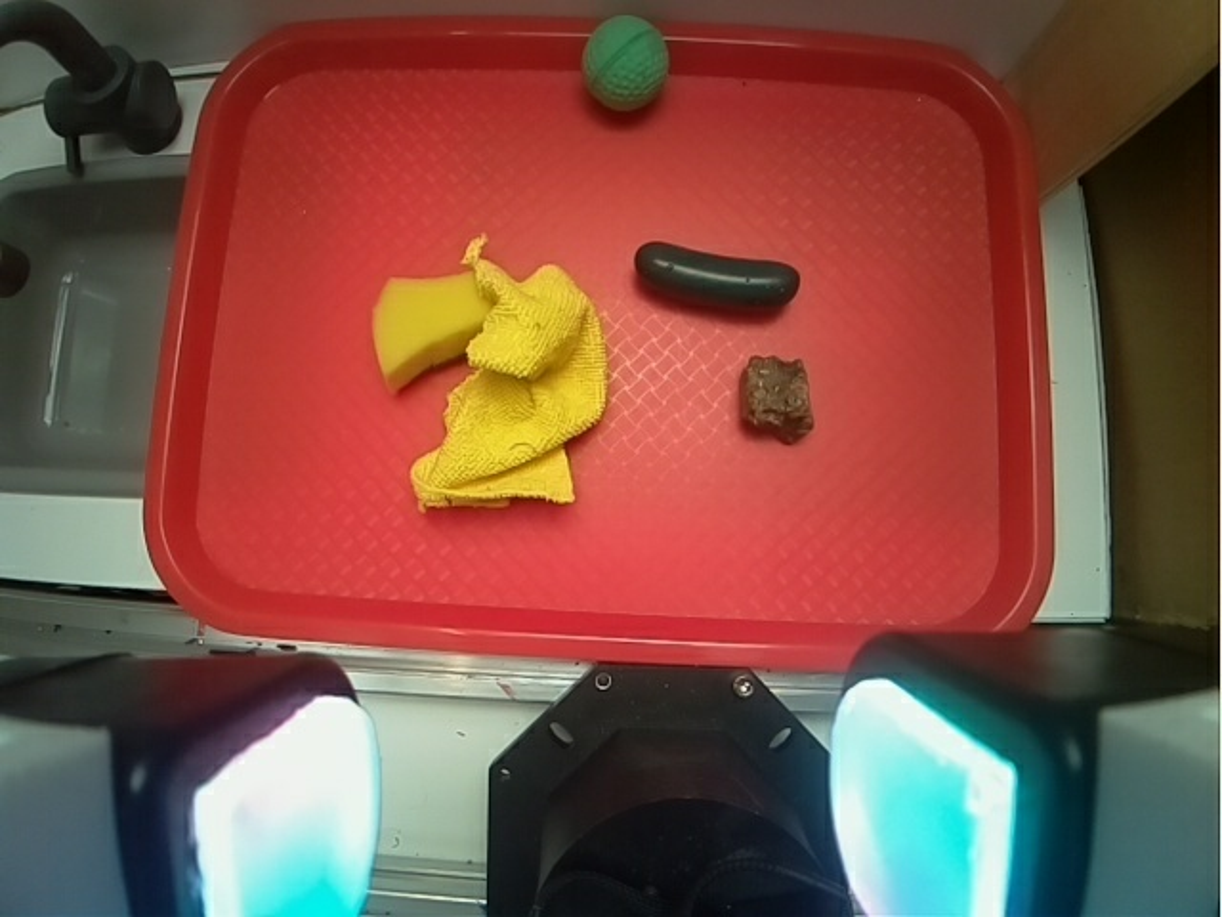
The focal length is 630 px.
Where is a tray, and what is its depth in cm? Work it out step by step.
Position in the image: (919, 518)
Edge pixels: (166, 323), (1045, 360)
Size in pixels = sqrt((1045 - 166)**2 + (360 - 323)**2) = 880 px
Real size ~ 41.3 cm
Depth = focal length * real size / size in pixels = 630 * 41.3 / 880 = 29.6 cm
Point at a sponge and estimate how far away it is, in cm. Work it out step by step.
Position in the image: (422, 331)
Edge pixels: (402, 277), (447, 361)
Size in pixels = sqrt((447 - 402)**2 + (361 - 277)**2) = 95 px
Real size ~ 4.4 cm
Depth = focal length * real size / size in pixels = 630 * 4.4 / 95 = 29.2 cm
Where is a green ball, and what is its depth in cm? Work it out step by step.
Position in the image: (629, 62)
Edge pixels: (583, 63), (669, 63)
Size in pixels = 669 - 583 = 86 px
Real size ~ 4.0 cm
Depth = focal length * real size / size in pixels = 630 * 4.0 / 86 = 29.3 cm
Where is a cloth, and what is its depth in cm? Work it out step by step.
Position in the image: (518, 390)
Edge pixels: (492, 505), (551, 265)
Size in pixels = sqrt((551 - 492)**2 + (505 - 265)**2) = 247 px
Real size ~ 10.4 cm
Depth = focal length * real size / size in pixels = 630 * 10.4 / 247 = 26.5 cm
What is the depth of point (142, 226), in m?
0.312
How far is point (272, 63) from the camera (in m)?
0.306
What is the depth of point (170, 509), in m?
0.282
